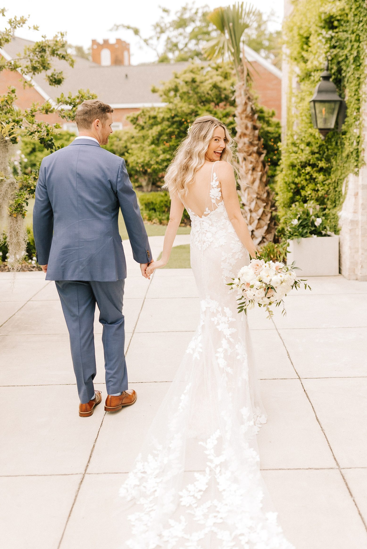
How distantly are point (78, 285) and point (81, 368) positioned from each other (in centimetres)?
58

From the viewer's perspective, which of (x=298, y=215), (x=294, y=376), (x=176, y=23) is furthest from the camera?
(x=176, y=23)

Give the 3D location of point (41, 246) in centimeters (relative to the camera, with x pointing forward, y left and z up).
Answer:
(350, 97, 19)

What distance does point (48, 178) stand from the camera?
10.7 ft

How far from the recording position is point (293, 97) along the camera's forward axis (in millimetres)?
10449

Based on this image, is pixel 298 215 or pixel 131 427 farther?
pixel 298 215

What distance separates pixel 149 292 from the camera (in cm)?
705

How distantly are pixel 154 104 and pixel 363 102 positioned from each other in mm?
17459

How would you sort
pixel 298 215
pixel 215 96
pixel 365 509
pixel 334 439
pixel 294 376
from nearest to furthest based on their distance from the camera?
pixel 365 509 → pixel 334 439 → pixel 294 376 → pixel 298 215 → pixel 215 96

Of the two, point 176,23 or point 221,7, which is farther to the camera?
point 176,23

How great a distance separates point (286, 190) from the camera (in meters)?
9.13

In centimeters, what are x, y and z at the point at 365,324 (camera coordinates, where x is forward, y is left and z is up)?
(534, -188, -52)

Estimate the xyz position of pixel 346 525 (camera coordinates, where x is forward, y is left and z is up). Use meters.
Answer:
(2.42, -0.76, -1.17)

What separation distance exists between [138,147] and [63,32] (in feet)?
34.6

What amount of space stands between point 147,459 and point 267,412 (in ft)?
3.26

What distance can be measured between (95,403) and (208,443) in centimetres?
104

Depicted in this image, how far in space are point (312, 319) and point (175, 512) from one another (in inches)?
136

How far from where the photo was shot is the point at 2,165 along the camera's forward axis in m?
5.65

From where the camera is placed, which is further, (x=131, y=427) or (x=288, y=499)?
(x=131, y=427)

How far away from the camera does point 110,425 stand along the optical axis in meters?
3.46

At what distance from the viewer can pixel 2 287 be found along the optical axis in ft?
24.7

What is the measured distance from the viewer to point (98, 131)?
133 inches

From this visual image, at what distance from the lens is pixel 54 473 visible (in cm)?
292
